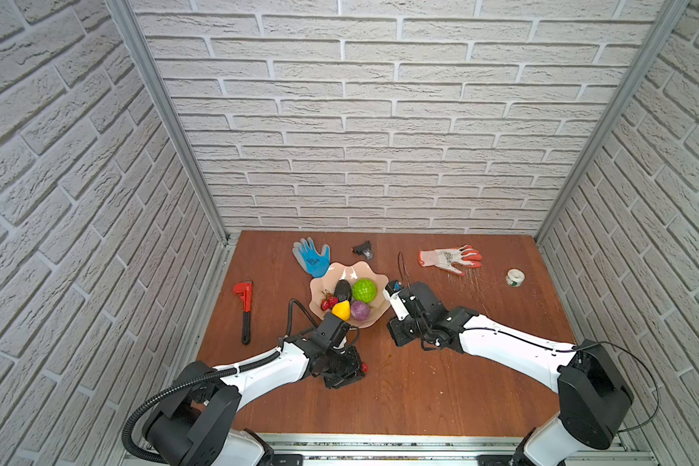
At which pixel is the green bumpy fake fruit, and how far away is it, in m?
(364, 290), 0.994 m
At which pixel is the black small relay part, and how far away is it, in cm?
(365, 249), 118.7 cm
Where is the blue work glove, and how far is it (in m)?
(315, 264), 1.144 m
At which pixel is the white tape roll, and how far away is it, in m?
(515, 277), 1.105 m
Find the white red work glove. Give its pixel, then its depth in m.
(451, 259), 1.177 m
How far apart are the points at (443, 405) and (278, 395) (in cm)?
43.0
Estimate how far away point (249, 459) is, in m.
0.626
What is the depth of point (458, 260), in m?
1.179
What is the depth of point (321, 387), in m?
0.878
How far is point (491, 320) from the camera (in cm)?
59.7
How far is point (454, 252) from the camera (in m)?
1.196
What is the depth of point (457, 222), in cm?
124.5
